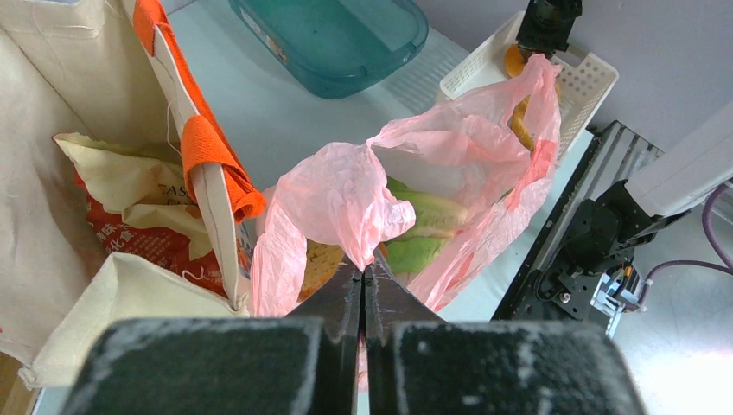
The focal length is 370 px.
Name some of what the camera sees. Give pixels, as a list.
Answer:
- pink plastic bag [337,186]

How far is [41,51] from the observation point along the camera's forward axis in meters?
0.313

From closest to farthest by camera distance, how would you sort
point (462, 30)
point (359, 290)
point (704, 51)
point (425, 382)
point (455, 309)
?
point (425, 382) → point (359, 290) → point (455, 309) → point (704, 51) → point (462, 30)

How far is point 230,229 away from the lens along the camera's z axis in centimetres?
22.9

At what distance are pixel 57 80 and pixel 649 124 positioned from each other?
867 mm

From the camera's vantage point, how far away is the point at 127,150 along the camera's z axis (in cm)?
36.4

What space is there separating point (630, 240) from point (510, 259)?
0.489ft

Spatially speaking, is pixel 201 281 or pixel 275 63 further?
pixel 275 63

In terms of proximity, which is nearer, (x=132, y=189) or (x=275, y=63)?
(x=132, y=189)

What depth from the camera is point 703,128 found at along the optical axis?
0.357m

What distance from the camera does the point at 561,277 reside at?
516 mm

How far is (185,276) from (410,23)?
20.69 inches

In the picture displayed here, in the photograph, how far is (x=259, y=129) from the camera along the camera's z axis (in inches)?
21.97

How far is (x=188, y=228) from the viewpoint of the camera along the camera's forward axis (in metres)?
0.355

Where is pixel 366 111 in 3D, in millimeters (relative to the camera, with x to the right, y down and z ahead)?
(-5, -157, 609)

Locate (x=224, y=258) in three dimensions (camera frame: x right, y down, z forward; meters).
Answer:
(-0.091, 0.032, 0.232)

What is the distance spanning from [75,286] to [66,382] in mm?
175

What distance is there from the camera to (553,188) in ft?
2.020
